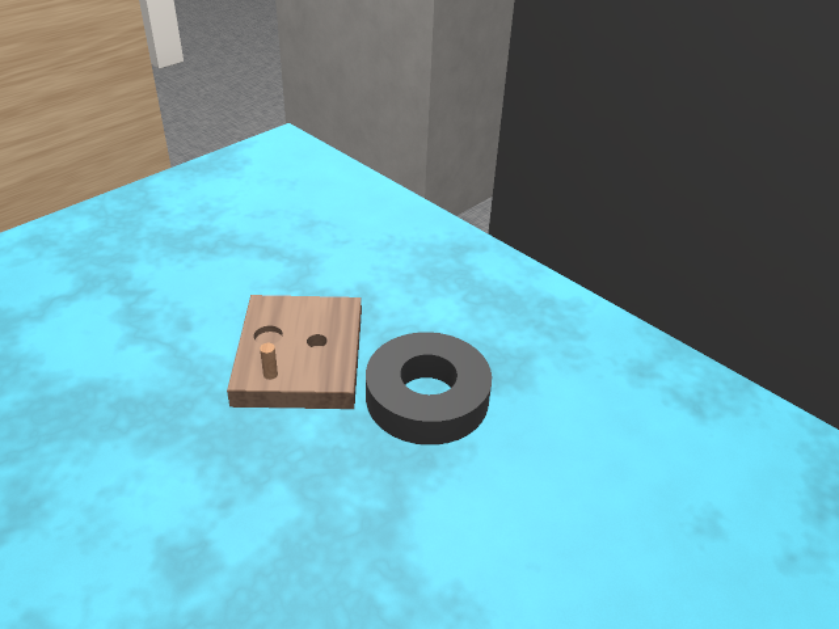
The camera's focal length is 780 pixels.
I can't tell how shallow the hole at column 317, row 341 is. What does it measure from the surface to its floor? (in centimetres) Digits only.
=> 1
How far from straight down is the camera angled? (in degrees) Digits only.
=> 50
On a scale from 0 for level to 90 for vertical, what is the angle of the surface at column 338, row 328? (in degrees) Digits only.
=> 0
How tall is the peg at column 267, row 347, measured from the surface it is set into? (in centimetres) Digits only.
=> 2
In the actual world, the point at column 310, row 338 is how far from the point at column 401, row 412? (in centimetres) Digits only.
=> 9
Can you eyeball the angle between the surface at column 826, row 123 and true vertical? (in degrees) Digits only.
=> 0
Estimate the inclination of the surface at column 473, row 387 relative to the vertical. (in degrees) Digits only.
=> 90
